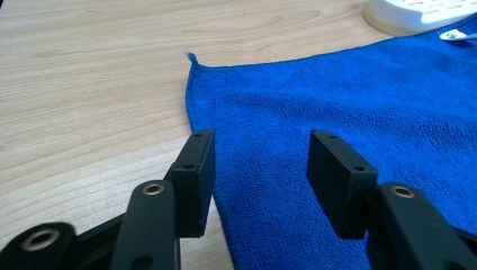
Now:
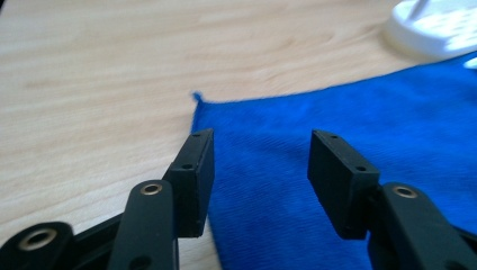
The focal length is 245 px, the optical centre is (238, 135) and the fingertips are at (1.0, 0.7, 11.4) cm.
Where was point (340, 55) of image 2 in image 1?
[324, 30]
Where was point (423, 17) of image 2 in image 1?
out of view
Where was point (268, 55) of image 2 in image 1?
[258, 30]
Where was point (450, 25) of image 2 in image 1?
[428, 2]
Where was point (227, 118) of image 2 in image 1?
[220, 80]
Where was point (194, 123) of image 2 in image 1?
[189, 83]
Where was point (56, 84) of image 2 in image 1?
[63, 54]
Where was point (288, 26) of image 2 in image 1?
[277, 5]
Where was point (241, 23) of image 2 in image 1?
[233, 2]
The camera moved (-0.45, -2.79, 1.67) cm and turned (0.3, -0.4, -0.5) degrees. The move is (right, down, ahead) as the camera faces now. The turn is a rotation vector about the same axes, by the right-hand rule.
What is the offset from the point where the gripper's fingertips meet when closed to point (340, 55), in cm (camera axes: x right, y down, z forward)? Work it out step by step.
Match in image 1: (324, 30)
Lens distortion: small
Without the rotation = (324, 30) rotated by (-0.3, 0.4, 0.5) degrees = (327, 32)
Parallax in y = 32 - 55 = -23 px
Pixels from centre = 32 - 135 = -103 px
Depth = (focal length * move down - pixels from centre * move ahead) / parallax = (245 * (-2.79) - (-103) * 1.67) / (-23) = (-683.55 - (-172.01)) / (-23) = -511.54 / (-23) = 22.2 cm
Right of the camera = (x - centre x) * depth / focal length = (340 - 238) * 22.2 / 245 = 9.2 cm
Down from the camera = (y - centre y) * depth / focal length = (55 - 135) * 22.2 / 245 = -7.2 cm
Offset = (right, down, depth) - fingertips = (9.2, -7.2, 22.2) - (1.0, 0.7, 11.4) = (8.2, -7.9, 10.8) cm
Between the fingers? no
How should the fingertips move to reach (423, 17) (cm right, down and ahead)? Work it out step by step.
Match in image 1: out of view, so can't triangulate
Depth: about 23.6 cm
Right of the camera: about 18.0 cm
Down from the camera: about -11.5 cm
Offset = (right, down, depth) - fingertips = (18.0, -11.5, 23.6) - (1.0, 0.7, 11.4) = (17.0, -12.2, 12.2) cm
Between the fingers? no
